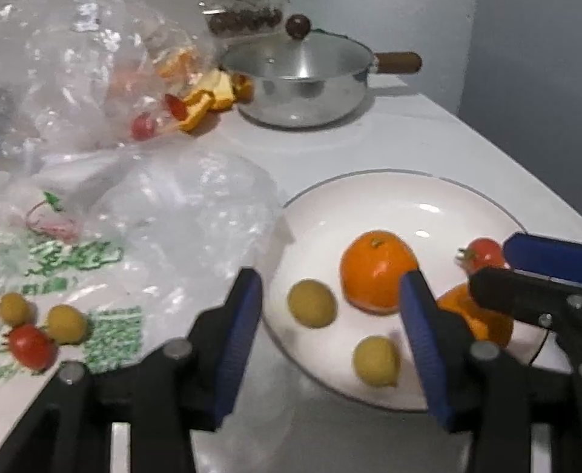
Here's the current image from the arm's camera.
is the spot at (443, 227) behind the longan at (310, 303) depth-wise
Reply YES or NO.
YES.
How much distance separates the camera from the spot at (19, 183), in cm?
~24.0 cm.
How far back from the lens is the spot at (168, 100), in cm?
~35.3 cm.
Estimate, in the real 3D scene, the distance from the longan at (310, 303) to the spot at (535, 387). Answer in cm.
~13.6 cm.
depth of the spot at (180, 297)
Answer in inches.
~8.7 in.
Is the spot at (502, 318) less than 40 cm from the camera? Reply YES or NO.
YES.
